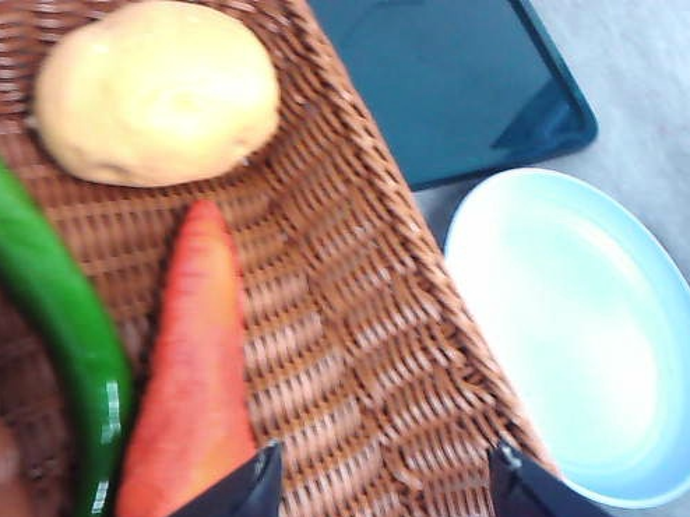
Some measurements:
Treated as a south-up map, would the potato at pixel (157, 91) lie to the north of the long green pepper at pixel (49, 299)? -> No
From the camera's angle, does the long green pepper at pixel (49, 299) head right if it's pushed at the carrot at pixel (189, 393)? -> Yes
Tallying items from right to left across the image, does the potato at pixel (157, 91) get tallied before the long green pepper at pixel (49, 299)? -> Yes
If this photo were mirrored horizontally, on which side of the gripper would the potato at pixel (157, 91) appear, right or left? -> Right
